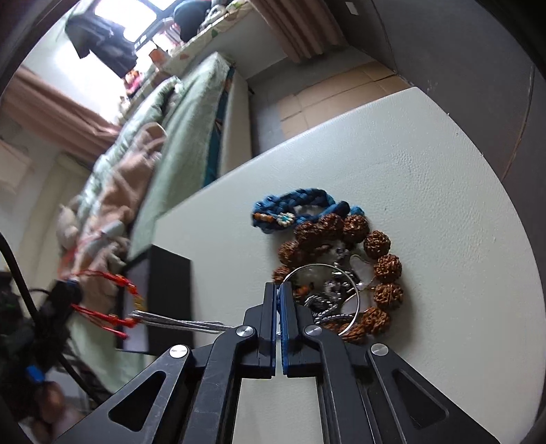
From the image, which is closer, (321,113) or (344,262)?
(344,262)

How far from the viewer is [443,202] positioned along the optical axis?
119mm

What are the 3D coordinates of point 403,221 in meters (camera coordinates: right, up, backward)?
(0.095, 0.001, -0.134)

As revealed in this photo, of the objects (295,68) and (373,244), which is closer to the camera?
(373,244)

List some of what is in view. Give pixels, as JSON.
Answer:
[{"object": "brown bead bracelet", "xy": [383, 269]}, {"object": "silver chain", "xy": [179, 322]}, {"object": "thin silver hoop", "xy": [341, 308]}, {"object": "blue braided bracelet", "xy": [293, 207]}]

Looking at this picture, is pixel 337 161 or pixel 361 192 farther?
pixel 337 161

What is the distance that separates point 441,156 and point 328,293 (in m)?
0.15

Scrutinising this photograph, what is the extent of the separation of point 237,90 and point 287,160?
110.7cm

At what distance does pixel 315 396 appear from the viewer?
114 millimetres

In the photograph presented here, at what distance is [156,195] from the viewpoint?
1.370ft

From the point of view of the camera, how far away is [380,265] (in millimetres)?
118

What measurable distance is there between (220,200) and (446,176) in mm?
246

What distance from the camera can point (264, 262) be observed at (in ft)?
0.62

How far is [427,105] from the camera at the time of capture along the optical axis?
15.0cm

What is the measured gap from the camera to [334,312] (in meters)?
0.13

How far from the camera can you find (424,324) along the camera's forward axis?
9.9 centimetres

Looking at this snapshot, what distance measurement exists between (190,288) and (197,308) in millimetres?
29

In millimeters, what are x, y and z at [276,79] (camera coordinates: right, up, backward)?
(25, 1052, -1321)
